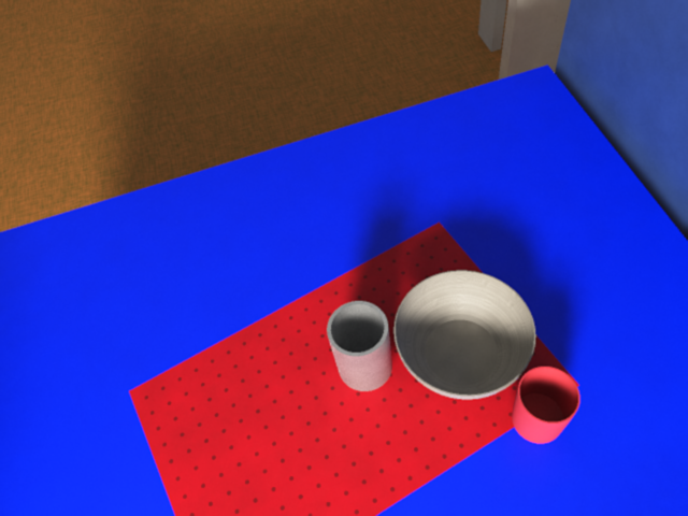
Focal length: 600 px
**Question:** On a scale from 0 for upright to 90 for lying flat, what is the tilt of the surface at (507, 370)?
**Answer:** 37 degrees.

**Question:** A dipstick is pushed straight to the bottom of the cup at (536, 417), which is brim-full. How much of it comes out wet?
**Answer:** 7.5 centimetres.

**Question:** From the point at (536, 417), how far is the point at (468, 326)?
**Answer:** 14.5 centimetres.

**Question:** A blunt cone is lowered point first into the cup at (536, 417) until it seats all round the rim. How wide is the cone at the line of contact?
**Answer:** 6.2 centimetres.

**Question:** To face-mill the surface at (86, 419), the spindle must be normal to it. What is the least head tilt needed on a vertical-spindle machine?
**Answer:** 0 degrees.

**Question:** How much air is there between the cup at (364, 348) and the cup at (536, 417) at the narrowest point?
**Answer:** 15.4 centimetres.

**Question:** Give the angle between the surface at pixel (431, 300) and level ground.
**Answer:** 59 degrees.

